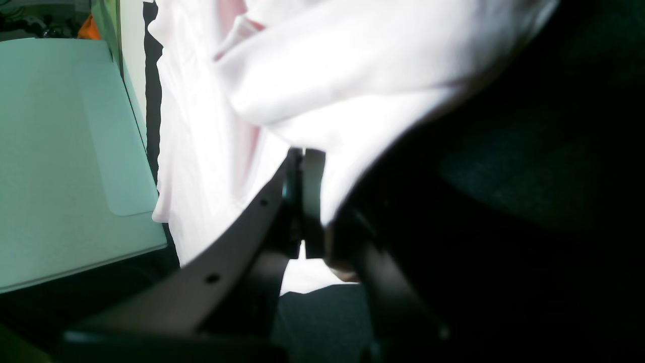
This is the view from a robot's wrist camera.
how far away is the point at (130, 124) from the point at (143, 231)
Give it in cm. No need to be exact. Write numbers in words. twenty-nine centimetres
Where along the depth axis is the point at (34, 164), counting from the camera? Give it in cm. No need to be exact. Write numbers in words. sixty-one centimetres
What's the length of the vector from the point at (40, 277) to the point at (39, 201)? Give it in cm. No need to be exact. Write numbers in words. sixteen centimetres
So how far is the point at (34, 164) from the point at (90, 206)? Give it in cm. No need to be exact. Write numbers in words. sixteen centimetres
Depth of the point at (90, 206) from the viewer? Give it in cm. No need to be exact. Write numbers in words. sixty-one centimetres
